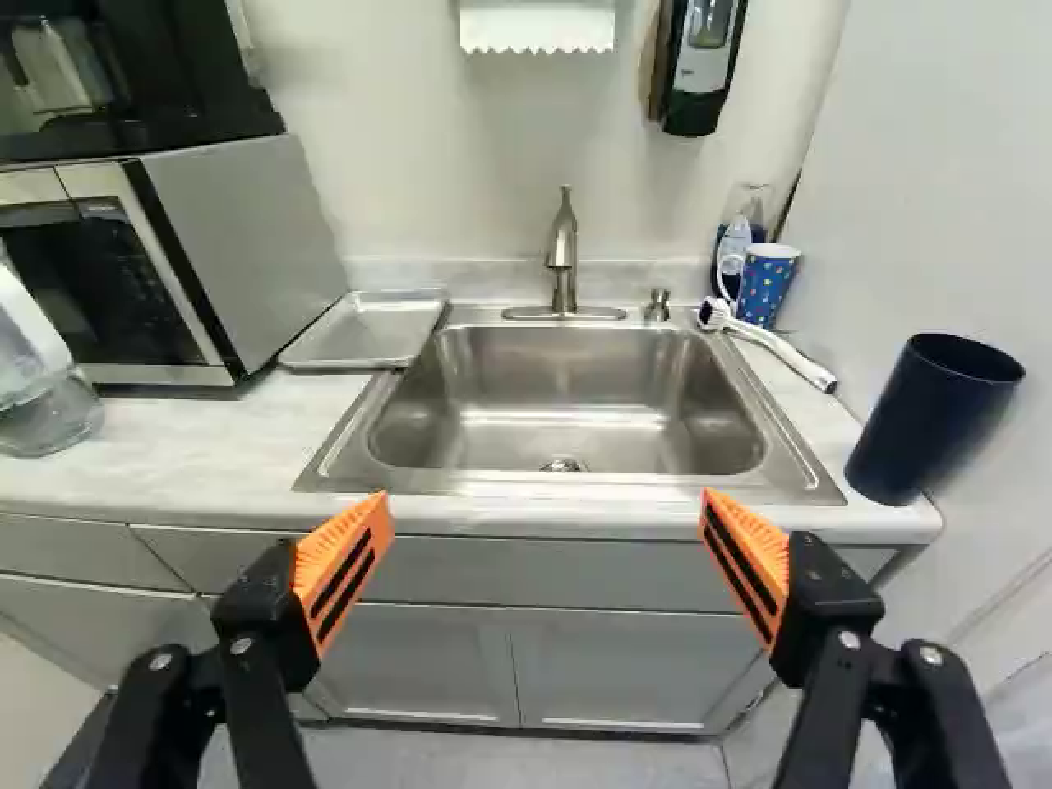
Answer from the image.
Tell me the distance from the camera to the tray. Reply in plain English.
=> The tray is at a depth of 77 centimeters.
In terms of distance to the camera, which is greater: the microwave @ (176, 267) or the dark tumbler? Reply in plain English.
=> Of the microwave @ (176, 267) and the dark tumbler, the one sitting further away is the microwave.
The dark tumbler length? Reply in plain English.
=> Physically, the dark tumbler is about 18 centimeters in length.
